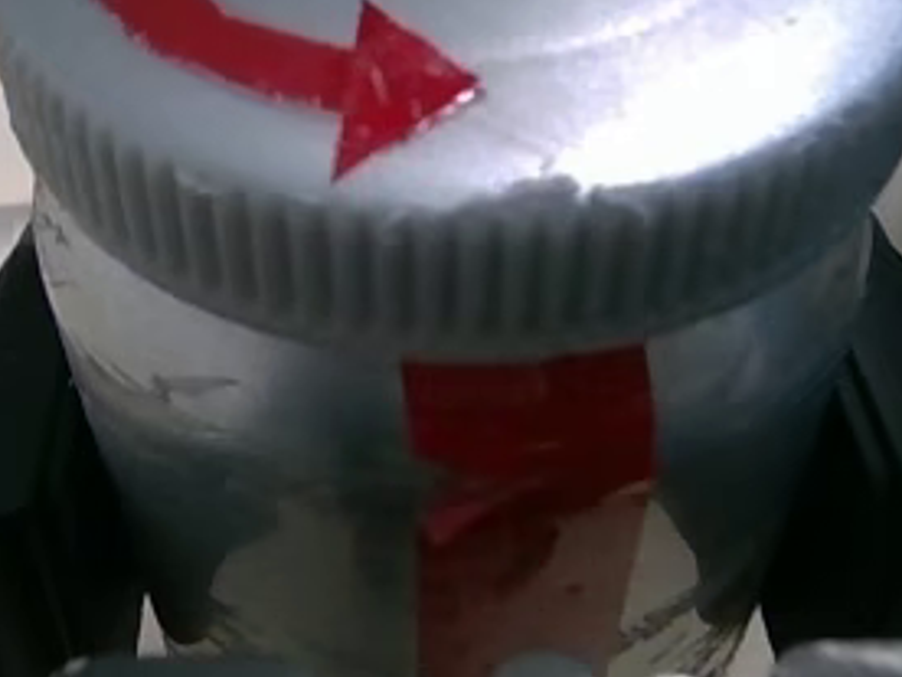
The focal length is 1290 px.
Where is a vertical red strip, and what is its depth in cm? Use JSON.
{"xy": [544, 449], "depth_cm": 7.5}
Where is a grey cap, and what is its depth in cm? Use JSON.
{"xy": [455, 11], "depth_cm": 7.6}
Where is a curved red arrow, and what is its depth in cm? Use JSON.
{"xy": [390, 83], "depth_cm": 7.1}
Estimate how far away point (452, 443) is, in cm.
7.4
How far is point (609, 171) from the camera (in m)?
0.066
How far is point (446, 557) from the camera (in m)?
0.081
